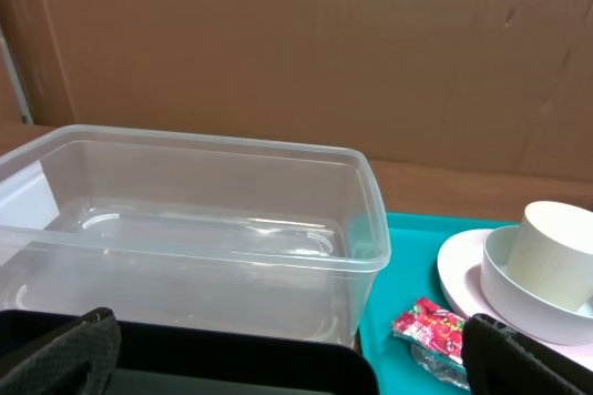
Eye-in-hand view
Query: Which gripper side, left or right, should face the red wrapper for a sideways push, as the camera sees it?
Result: right
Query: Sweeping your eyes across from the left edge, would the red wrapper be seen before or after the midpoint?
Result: after
